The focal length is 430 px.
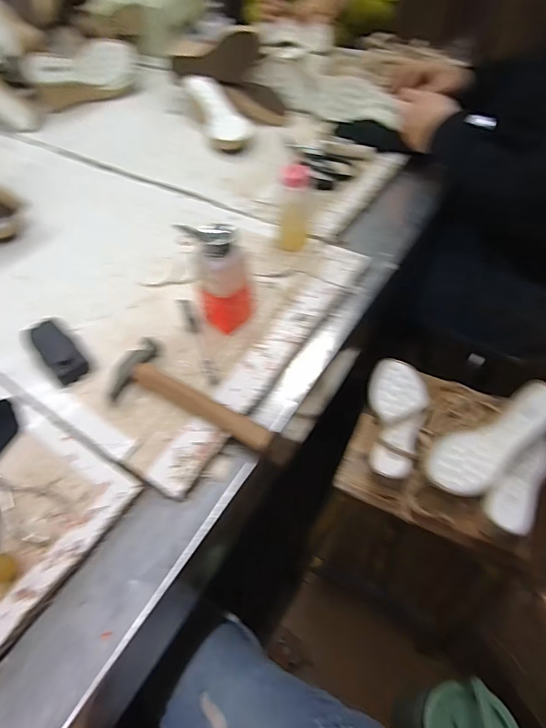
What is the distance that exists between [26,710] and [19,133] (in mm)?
1056

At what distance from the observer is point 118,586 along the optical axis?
0.388 metres

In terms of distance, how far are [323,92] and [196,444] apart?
30.03 inches

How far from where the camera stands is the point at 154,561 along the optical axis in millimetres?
402

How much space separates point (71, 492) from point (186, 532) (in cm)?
12.7

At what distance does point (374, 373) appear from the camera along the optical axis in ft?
2.514

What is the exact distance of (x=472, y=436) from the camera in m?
0.649

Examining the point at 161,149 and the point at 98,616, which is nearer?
the point at 98,616

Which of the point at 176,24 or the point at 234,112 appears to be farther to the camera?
the point at 176,24

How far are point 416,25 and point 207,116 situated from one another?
2.174 feet

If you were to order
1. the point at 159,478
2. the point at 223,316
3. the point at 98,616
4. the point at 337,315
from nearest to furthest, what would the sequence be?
the point at 98,616 < the point at 159,478 < the point at 223,316 < the point at 337,315

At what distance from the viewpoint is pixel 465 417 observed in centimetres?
68.8

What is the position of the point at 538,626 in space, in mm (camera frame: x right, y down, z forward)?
(409, 409, 706)

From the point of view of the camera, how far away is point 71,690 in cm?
34.0

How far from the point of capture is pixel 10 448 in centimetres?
45.2

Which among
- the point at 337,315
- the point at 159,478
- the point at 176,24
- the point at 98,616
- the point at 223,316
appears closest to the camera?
the point at 98,616

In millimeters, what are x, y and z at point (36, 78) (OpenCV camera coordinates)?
(-521, -626, 926)

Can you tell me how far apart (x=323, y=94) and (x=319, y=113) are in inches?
1.46

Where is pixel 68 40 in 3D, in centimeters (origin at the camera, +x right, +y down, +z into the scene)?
(-49.3, -77.5, 102.0)

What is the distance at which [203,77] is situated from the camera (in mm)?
909

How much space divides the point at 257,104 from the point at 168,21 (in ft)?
1.483

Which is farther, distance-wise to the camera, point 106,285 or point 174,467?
point 106,285

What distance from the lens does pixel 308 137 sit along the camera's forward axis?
0.835 metres
